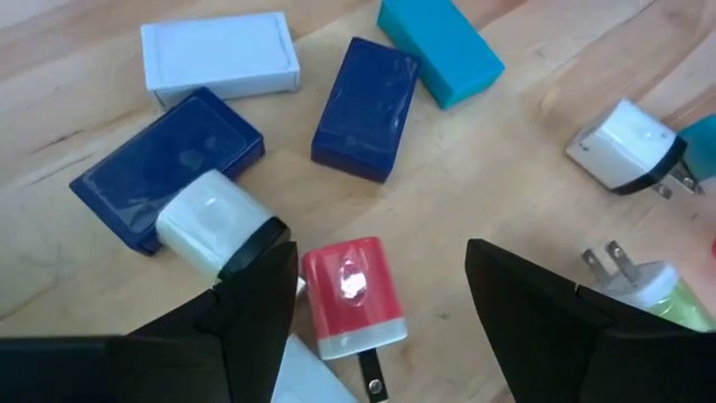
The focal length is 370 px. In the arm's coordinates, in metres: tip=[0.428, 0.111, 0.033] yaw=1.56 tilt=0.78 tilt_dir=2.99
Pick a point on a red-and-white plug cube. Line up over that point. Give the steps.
Red-and-white plug cube: at (352, 293)
Where the gripper would land: (383, 270)
Error right in the picture: about -0.010 m
Error up in the picture: about -0.008 m
Picture right, in the arm's axes = (cos(yaw), sin(yaw)) = (cos(1.56), sin(1.56)) = (0.011, 1.000)
Picture up, in the arm's axes = (-sin(yaw), cos(yaw)) = (-1.000, 0.011)
Move = error right * picture right + error up * picture up = -0.010 * (0.011, 1.000) + (-0.008) * (-1.000, 0.011) = (0.008, -0.010) m
Goal = tip + move = (0.428, 0.111) + (0.008, -0.010) = (0.436, 0.101) m
Length of the move = sqrt(0.008^2 + (-0.010)^2) = 0.013 m
Lined up before moving (within 0.02 m)? 0.013 < 0.02, so yes
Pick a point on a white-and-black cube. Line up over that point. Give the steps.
White-and-black cube: at (215, 227)
Where the gripper would land: (383, 270)
Error right in the picture: about -0.054 m
Error up in the picture: about 0.010 m
Picture right, in the arm's axes = (cos(yaw), sin(yaw)) = (cos(1.56), sin(1.56)) = (0.011, 1.000)
Picture up, in the arm's axes = (-sin(yaw), cos(yaw)) = (-1.000, 0.011)
Move = error right * picture right + error up * picture up = -0.054 * (0.011, 1.000) + 0.010 * (-1.000, 0.011) = (-0.011, -0.054) m
Goal = tip + move = (0.428, 0.111) + (-0.011, -0.054) = (0.417, 0.057) m
Length of the move = sqrt((-0.011)^2 + (-0.054)^2) = 0.055 m
Lined up before moving (within 0.02 m)? 0.055 >= 0.02, so no
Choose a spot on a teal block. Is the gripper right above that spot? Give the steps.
Teal block: at (440, 50)
Where the gripper would land: (383, 270)
Error right in the picture: about 0.032 m
Error up in the picture: about 0.107 m
Picture right, in the arm's axes = (cos(yaw), sin(yaw)) = (cos(1.56), sin(1.56)) = (0.011, 1.000)
Picture up, in the arm's axes = (-sin(yaw), cos(yaw)) = (-1.000, 0.011)
Move = error right * picture right + error up * picture up = 0.032 * (0.011, 1.000) + 0.107 * (-1.000, 0.011) = (-0.107, 0.033) m
Goal = tip + move = (0.428, 0.111) + (-0.107, 0.033) = (0.321, 0.144) m
Length of the move = sqrt((-0.107)^2 + 0.033^2) = 0.112 m
Lined up (within 0.02 m)? 0.112 >= 0.02, so no
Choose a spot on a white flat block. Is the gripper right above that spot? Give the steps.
White flat block: at (219, 55)
Where the gripper would land: (383, 270)
Error right in the picture: about -0.067 m
Error up in the picture: about 0.090 m
Picture right, in the arm's axes = (cos(yaw), sin(yaw)) = (cos(1.56), sin(1.56)) = (0.011, 1.000)
Picture up, in the arm's axes = (-sin(yaw), cos(yaw)) = (-1.000, 0.011)
Move = error right * picture right + error up * picture up = -0.067 * (0.011, 1.000) + 0.090 * (-1.000, 0.011) = (-0.091, -0.066) m
Goal = tip + move = (0.428, 0.111) + (-0.091, -0.066) = (0.337, 0.045) m
Length of the move = sqrt((-0.091)^2 + (-0.066)^2) = 0.112 m
Lined up (within 0.02 m)? 0.112 >= 0.02, so no
